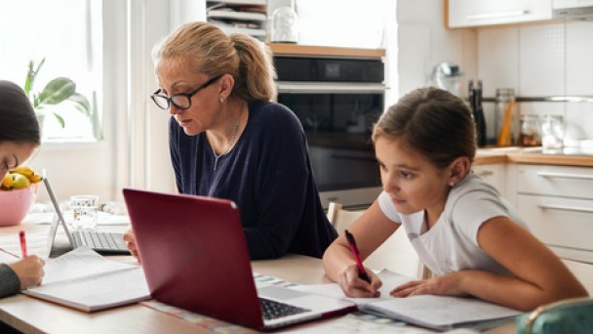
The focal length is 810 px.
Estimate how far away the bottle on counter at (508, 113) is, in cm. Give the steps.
Opposite edges: (506, 88), (506, 146)
True span ≈ 32.0 cm
Span in the image = 146 - 88 = 58 px
Distance = focal length * true span / span in the image = 810 * 32.0 / 58 = 446.9 cm
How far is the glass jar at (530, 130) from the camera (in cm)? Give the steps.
Opposite edges: (529, 114), (529, 147)
True span ≈ 17.4 cm
Span in the image = 147 - 114 = 33 px
Distance = focal length * true span / span in the image = 810 * 17.4 / 33 = 427.1 cm
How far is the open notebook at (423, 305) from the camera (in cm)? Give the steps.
Opposite edges: (298, 286), (519, 315)
True span ≈ 37.1 cm
Span in the image = sqrt((519 - 298)^2 + (315 - 286)^2) = 223 px
Distance = focal length * true span / span in the image = 810 * 37.1 / 223 = 134.8 cm
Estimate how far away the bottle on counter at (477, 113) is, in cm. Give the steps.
Opposite edges: (473, 79), (480, 147)
True span ≈ 37.6 cm
Span in the image = sqrt((480 - 473)^2 + (147 - 79)^2) = 68 px
Distance = focal length * true span / span in the image = 810 * 37.6 / 68 = 447.9 cm
